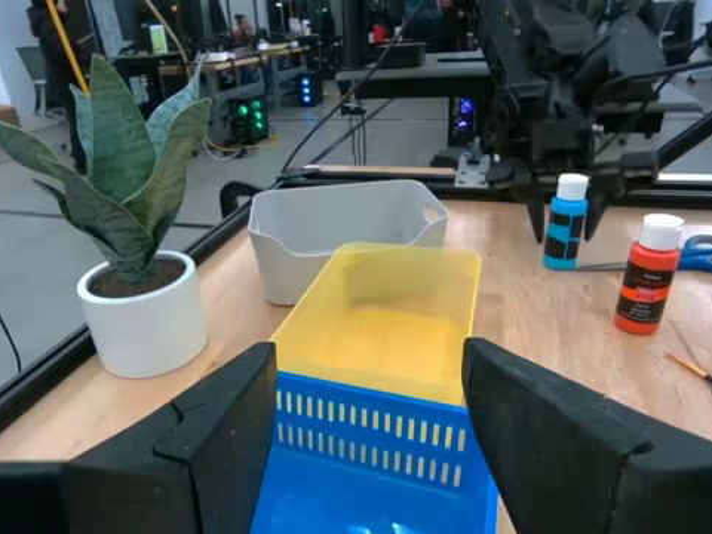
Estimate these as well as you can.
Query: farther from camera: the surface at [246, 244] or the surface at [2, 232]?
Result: The surface at [2, 232].
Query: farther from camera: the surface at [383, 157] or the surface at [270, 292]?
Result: The surface at [383, 157].
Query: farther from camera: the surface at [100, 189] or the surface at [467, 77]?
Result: The surface at [467, 77].
